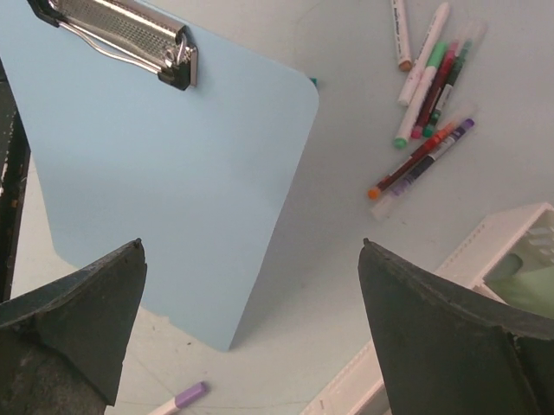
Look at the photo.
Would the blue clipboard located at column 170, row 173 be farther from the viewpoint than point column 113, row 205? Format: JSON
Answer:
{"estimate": false}
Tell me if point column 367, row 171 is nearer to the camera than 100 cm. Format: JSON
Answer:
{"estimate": true}
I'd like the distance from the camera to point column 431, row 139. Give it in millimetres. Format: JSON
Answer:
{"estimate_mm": 391}
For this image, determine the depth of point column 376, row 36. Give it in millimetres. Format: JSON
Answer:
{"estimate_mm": 419}
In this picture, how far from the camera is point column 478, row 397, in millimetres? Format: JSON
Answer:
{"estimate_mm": 73}
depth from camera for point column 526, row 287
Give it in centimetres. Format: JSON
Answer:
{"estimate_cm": 31.2}
